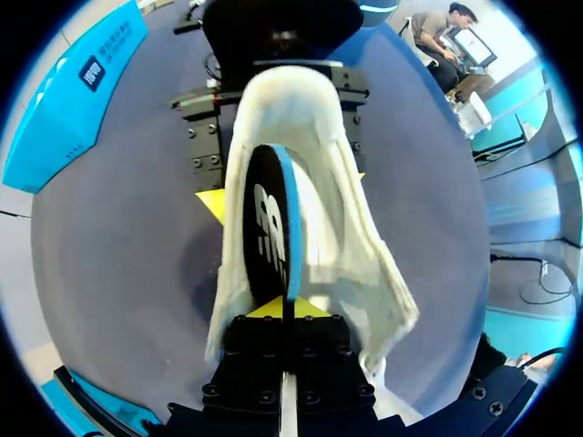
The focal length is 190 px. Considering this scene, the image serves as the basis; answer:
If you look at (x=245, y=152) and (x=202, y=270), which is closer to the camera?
(x=245, y=152)

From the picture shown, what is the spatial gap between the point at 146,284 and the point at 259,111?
192mm

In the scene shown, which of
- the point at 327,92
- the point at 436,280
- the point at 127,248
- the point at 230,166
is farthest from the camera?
the point at 436,280

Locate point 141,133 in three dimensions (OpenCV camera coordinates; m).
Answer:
(-0.180, -0.109, 0.164)

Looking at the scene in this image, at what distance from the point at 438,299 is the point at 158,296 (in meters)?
0.342

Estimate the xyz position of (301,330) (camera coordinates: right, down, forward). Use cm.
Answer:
(0.5, 4.8, 7.7)

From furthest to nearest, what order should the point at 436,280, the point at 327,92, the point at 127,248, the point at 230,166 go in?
the point at 436,280, the point at 127,248, the point at 230,166, the point at 327,92

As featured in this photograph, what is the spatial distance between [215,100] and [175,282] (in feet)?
0.527

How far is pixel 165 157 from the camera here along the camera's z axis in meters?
0.166

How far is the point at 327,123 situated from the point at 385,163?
0.149 metres

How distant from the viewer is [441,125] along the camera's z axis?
223 mm

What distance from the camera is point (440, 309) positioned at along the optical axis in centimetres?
19.1

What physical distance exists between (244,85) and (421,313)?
0.978ft

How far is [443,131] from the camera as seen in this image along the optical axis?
0.222 m

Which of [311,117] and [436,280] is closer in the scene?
[311,117]

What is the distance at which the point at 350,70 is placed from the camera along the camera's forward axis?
0.303ft

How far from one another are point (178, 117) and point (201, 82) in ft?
0.201

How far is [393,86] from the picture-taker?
0.215m

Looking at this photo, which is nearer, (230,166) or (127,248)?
(230,166)

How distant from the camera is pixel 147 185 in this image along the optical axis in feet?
0.528

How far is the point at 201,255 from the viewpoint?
16.3 cm

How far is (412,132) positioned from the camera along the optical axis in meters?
0.208

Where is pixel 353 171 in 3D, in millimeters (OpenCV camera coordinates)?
(32, -26, 91)
